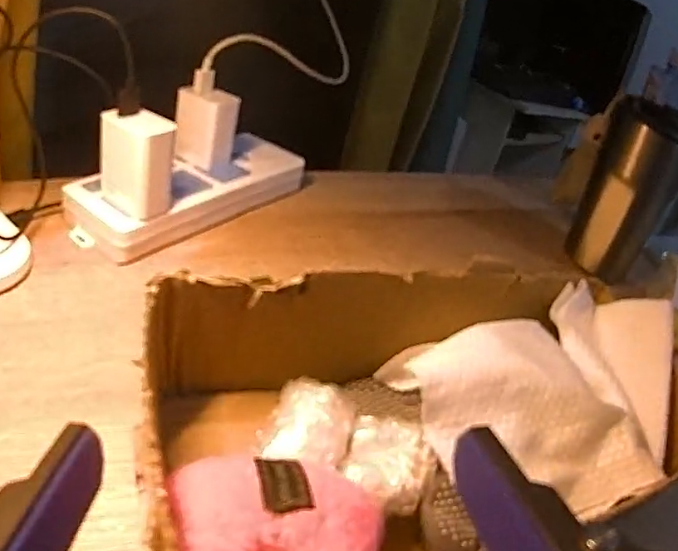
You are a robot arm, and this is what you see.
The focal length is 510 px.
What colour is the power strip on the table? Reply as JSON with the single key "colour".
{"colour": "white"}
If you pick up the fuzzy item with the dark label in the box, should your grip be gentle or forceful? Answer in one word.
Gentle
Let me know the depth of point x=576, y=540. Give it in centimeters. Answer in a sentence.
The depth is 7.3 centimeters.
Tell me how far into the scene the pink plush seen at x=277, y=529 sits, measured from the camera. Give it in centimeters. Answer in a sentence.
The pink plush seen at x=277, y=529 sits about 13.7 centimeters away.
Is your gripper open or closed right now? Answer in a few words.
It's open.
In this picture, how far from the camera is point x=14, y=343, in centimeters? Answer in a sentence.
The camera is 21.8 centimeters from point x=14, y=343.
